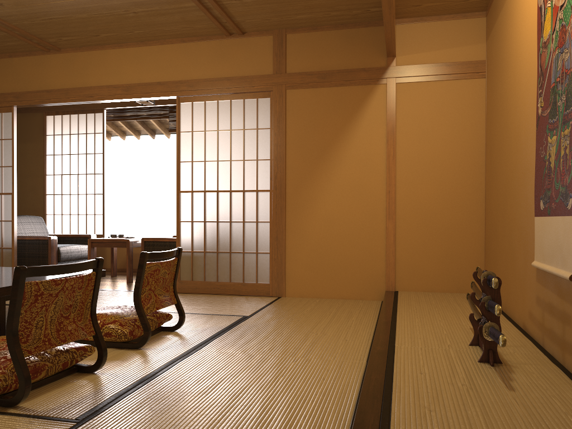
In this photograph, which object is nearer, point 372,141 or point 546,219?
point 546,219

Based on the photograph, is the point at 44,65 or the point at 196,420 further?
the point at 44,65

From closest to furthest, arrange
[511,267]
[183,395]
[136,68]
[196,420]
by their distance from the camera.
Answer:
[196,420], [183,395], [511,267], [136,68]

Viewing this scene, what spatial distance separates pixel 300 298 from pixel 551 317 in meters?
2.52

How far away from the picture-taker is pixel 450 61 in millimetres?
4284

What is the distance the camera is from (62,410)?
74.1 inches

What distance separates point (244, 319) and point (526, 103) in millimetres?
2306

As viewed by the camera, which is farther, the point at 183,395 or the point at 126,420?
the point at 183,395

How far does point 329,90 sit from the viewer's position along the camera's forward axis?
453 centimetres

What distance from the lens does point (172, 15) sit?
4319mm

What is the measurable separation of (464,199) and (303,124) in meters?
1.59

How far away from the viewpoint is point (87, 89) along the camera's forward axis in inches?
200

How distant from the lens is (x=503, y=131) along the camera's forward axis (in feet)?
11.4

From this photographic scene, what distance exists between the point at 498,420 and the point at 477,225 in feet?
9.58

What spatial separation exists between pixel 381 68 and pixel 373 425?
3560 mm

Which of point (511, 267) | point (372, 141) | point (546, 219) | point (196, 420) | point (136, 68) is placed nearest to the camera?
point (196, 420)

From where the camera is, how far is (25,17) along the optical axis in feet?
14.3

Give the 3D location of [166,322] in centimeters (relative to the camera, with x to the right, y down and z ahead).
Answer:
(-84, 69, 348)

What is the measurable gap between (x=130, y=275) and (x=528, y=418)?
4.79 metres

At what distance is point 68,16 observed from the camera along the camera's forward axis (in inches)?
171

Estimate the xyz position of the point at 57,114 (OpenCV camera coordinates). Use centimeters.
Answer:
(-329, -159, 713)

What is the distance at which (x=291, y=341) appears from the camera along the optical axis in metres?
2.95

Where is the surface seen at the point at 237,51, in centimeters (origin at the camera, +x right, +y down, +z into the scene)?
(-47, -165, 473)
